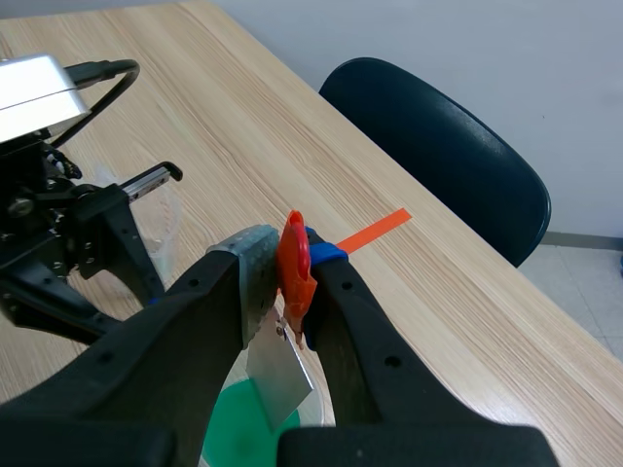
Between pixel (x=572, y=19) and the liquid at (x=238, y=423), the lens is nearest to the liquid at (x=238, y=423).
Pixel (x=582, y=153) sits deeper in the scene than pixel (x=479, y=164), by 62 centimetres.
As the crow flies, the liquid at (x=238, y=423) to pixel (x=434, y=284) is 27 centimetres.
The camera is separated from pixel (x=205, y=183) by 49 centimetres.
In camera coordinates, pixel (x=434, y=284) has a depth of 46 centimetres.
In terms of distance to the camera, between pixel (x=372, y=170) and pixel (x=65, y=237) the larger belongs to pixel (x=372, y=170).
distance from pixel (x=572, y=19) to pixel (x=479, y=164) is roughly 60 centimetres
